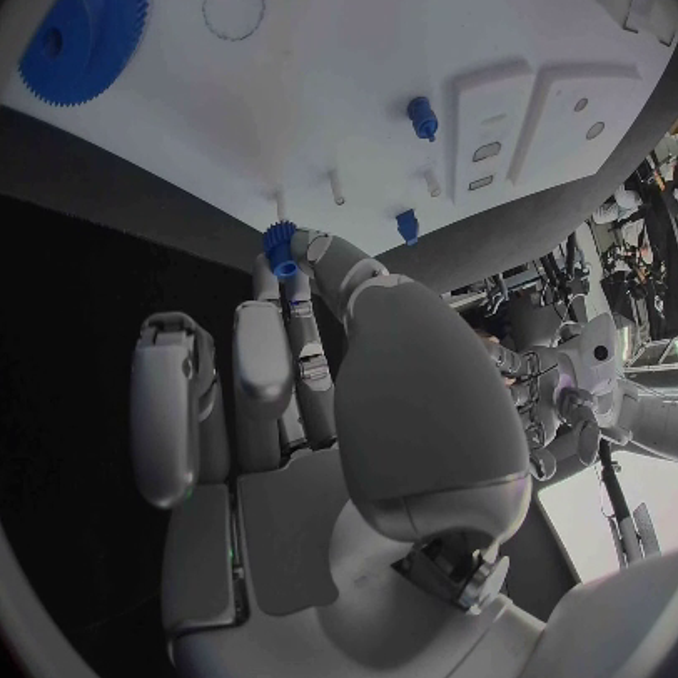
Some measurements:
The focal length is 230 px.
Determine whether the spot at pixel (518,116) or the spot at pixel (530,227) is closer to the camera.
The spot at pixel (518,116)
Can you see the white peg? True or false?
True
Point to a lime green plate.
Can't see any lime green plate
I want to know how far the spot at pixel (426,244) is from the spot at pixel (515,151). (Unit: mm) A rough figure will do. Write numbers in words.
One hundred sixty-five millimetres
